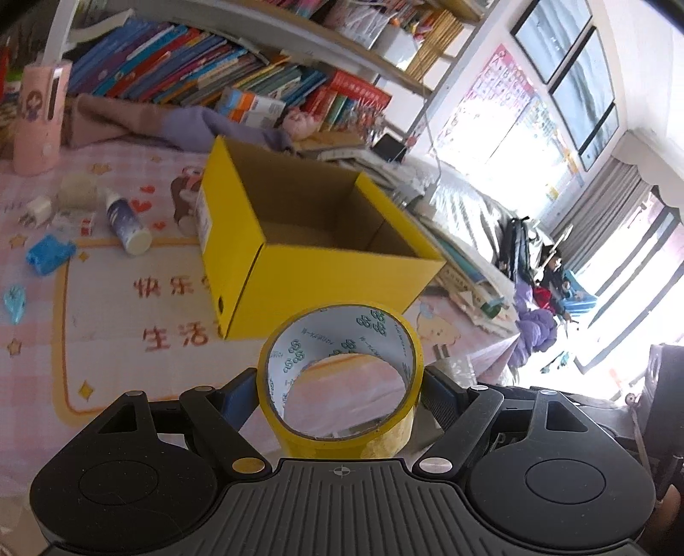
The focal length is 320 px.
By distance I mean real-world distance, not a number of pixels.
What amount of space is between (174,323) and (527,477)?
300 millimetres

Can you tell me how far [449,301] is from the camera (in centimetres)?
59.1

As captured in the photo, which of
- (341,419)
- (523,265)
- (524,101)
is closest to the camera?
(341,419)

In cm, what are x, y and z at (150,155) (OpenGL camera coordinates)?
(-34.3, 24.8, -45.3)

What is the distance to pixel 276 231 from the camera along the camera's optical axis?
475mm

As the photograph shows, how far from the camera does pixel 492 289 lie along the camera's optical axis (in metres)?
0.587

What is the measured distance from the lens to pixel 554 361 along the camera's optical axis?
237.9 cm

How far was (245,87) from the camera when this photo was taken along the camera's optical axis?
2.021 feet

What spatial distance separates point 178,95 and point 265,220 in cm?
43.6

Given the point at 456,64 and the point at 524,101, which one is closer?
the point at 456,64

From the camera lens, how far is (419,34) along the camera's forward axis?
23.19 inches

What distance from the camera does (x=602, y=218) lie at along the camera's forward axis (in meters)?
2.612

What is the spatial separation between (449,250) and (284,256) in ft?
1.551

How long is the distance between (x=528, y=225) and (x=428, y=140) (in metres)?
1.366

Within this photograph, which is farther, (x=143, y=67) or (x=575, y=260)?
(x=575, y=260)

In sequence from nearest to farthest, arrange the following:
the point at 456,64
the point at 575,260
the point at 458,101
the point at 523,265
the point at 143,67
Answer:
1. the point at 143,67
2. the point at 456,64
3. the point at 458,101
4. the point at 523,265
5. the point at 575,260

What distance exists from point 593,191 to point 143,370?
4001 mm

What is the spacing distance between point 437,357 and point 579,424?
0.385 meters

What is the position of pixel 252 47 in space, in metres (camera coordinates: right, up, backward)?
(-0.208, 0.569, -0.549)

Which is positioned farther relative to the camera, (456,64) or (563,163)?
(563,163)

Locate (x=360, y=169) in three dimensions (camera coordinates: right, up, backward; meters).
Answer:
(0.038, 0.284, -0.681)

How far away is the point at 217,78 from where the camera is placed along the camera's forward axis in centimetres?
57.3

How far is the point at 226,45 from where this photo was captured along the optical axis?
51.2 centimetres
